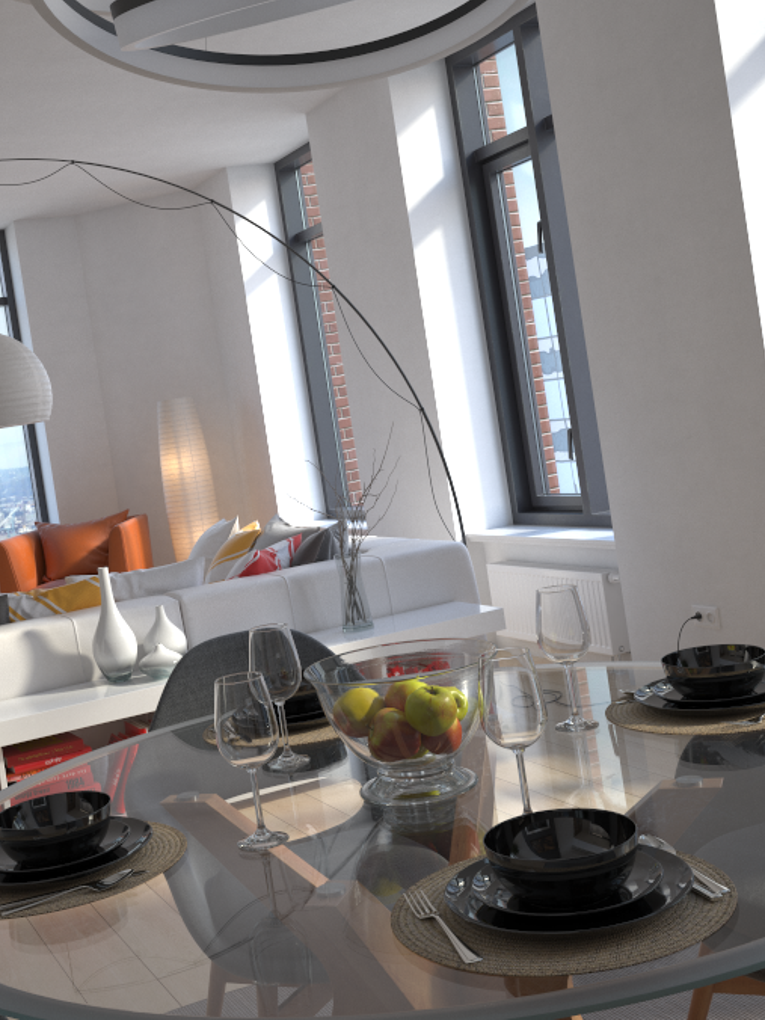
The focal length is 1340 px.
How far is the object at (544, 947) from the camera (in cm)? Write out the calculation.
Edge pixels: (392, 921), (733, 912)
Real size: about 36.4 cm
Apparent size = sqrt((733 - 392)^2 + (921 - 912)^2) = 341 px
Distance = focal length * real size / apparent size = 1340 * 36.4 / 341 = 143.0 cm
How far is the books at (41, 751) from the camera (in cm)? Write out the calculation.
Edge pixels: (4, 766), (88, 745)
Real size: about 29.1 cm
Apparent size = sqrt((88 - 4)^2 + (766 - 745)^2) = 87 px
Distance = focal length * real size / apparent size = 1340 * 29.1 / 87 = 448.2 cm
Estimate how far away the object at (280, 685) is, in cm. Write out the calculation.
Edge pixels: (267, 625), (294, 772)
Real size: about 24.0 cm
Apparent size = sqrt((294 - 267)^2 + (772 - 625)^2) = 149 px
Distance = focal length * real size / apparent size = 1340 * 24.0 / 149 = 215.8 cm
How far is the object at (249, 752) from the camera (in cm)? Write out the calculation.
Edge pixels: (239, 673), (261, 852)
Real size: about 23.9 cm
Apparent size = sqrt((261 - 239)^2 + (852 - 673)^2) = 180 px
Distance = focal length * real size / apparent size = 1340 * 23.9 / 180 = 177.9 cm
